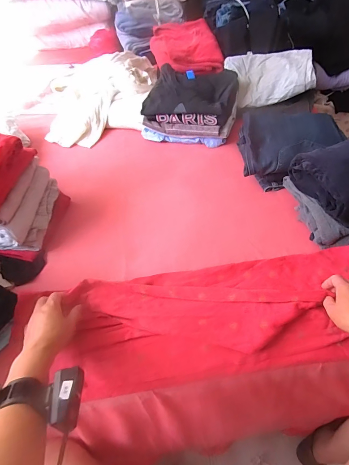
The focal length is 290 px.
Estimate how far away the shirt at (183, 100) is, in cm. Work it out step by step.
Opposite edges: (149, 93), (235, 101)
Real size ≈ 26.0 cm
Size in the image = √((235 - 149)² + (101 - 93)²) = 86 px
Depth = focal length × real size / size in the image = 290 × 26.0 / 86 = 87.7 cm
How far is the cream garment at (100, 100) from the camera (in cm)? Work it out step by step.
Opposite edges: (46, 140), (155, 68)
Real size ≈ 42.7 cm
Size in the image = √((155 - 46)² + (140 - 68)²) = 131 px
Depth = focal length × real size / size in the image = 290 × 42.7 / 131 = 94.5 cm
